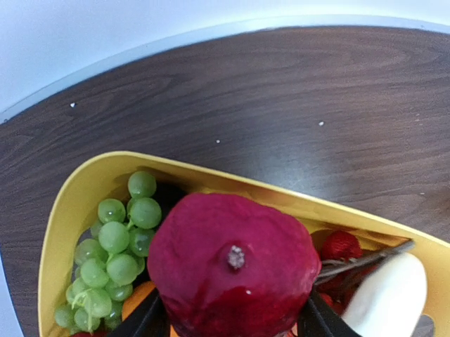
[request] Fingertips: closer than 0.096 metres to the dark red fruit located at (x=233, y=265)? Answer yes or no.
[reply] yes
